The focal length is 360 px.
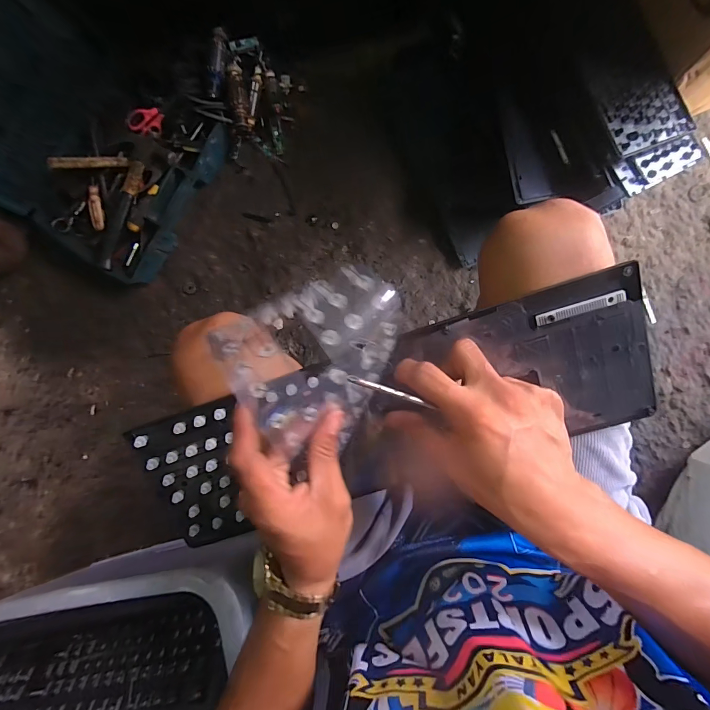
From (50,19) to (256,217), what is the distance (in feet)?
1.625

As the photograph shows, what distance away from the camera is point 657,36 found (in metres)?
0.521

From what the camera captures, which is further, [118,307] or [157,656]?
[118,307]

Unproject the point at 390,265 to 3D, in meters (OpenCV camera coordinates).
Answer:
(0.077, -0.194, 0.772)

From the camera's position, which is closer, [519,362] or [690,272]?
[519,362]

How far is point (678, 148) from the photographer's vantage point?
527 millimetres

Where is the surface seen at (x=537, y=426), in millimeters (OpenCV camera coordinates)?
(121, 47, 236)

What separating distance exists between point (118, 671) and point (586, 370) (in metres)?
0.627

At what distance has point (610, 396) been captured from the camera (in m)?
0.292

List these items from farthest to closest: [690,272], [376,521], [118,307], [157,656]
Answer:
[118,307], [690,272], [157,656], [376,521]

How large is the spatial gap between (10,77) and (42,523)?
0.913m

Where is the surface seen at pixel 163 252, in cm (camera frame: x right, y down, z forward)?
(-42.8, -22.9, 79.6)

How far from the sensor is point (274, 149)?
2.548 feet

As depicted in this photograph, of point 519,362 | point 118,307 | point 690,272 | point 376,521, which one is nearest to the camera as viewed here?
point 519,362

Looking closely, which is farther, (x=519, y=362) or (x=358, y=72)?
(x=358, y=72)

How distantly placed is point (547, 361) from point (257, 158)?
29.78 inches

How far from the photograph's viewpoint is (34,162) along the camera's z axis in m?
0.738

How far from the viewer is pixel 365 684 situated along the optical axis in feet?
0.846

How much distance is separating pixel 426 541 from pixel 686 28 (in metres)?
0.747

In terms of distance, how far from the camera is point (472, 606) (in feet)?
0.954

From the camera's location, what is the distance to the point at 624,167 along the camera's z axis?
1.722ft

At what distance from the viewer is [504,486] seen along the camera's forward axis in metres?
0.228

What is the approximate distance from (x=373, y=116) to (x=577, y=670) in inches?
34.12
